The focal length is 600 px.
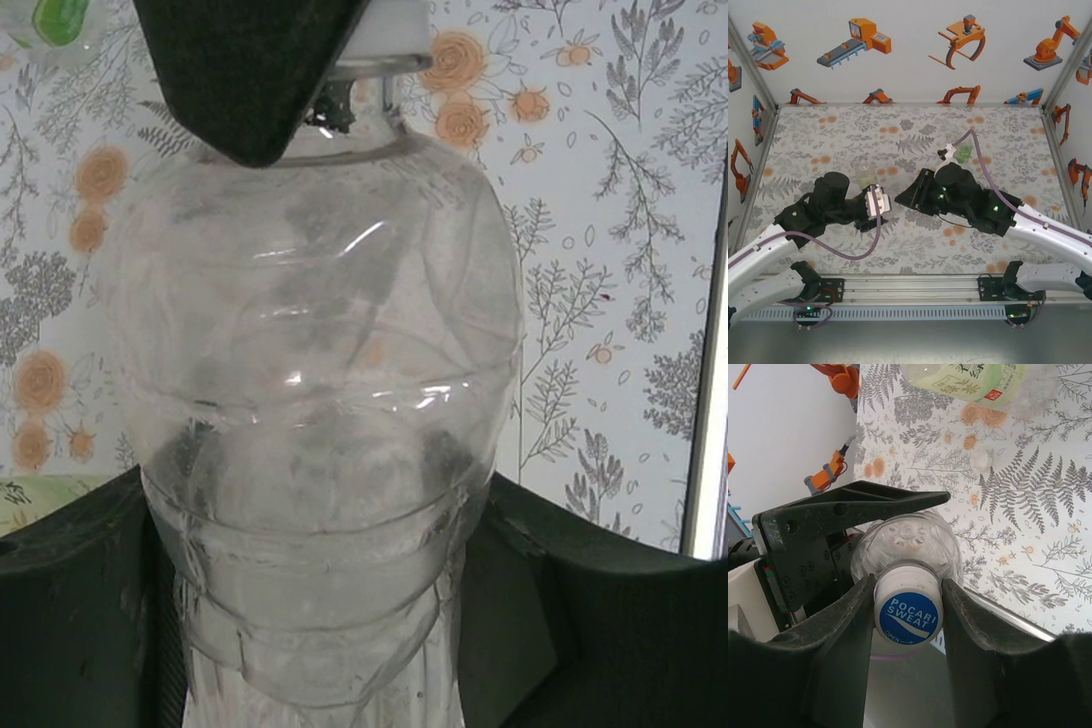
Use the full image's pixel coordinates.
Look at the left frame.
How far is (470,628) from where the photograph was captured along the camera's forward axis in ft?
0.335

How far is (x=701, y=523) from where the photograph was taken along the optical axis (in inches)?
11.48

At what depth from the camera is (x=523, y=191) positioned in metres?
0.334

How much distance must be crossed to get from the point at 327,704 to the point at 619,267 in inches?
11.28

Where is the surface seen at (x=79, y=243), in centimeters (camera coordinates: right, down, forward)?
(-19.2, -8.2, 38.6)

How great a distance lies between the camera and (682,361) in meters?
0.305

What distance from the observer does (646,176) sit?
323 millimetres

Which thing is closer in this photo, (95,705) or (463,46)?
(95,705)

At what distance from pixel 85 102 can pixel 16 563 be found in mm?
430

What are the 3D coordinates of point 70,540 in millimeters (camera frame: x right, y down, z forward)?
(-39, 24, 76)

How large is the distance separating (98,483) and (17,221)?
0.775 ft

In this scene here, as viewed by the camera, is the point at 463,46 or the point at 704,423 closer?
the point at 704,423

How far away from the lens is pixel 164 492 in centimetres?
9.7

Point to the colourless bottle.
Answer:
[311, 349]

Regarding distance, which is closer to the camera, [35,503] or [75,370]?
[35,503]

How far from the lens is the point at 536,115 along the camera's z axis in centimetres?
34.0

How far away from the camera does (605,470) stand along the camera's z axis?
303 millimetres

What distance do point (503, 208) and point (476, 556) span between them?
10.72 inches
